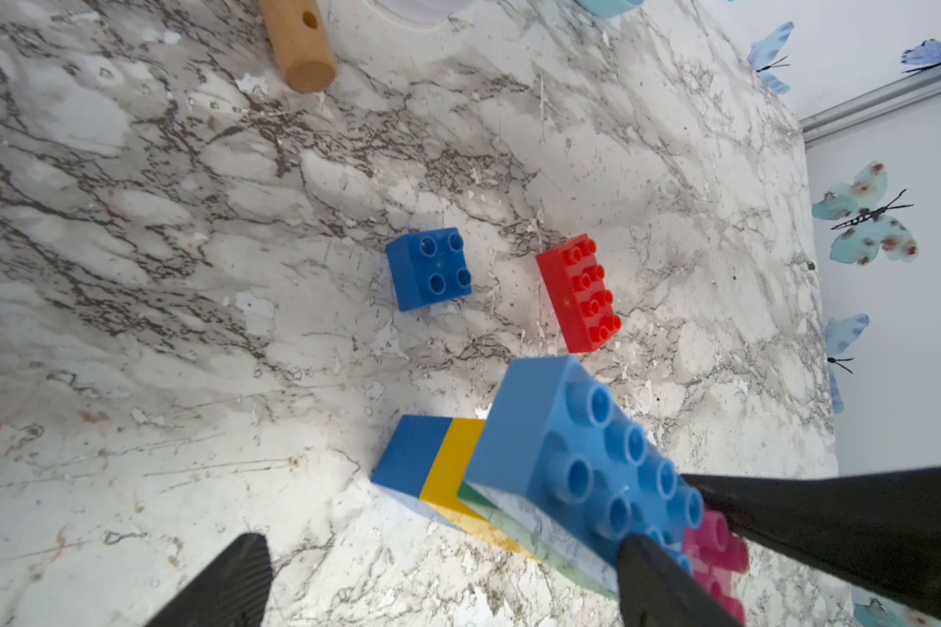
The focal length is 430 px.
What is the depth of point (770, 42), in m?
0.558
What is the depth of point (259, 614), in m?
0.092
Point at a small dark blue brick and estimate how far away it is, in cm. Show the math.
Location: (432, 277)
Endpoints: (392, 275), (464, 259)
Apparent span = sqrt((464 - 392)^2 + (275 - 259)^2) = 74 px
Physical span ≈ 3.6 cm
Distance from the camera = focal length * physical span / apparent span = 430 * 3.6 / 74 = 20.9 cm
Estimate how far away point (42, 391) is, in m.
0.131
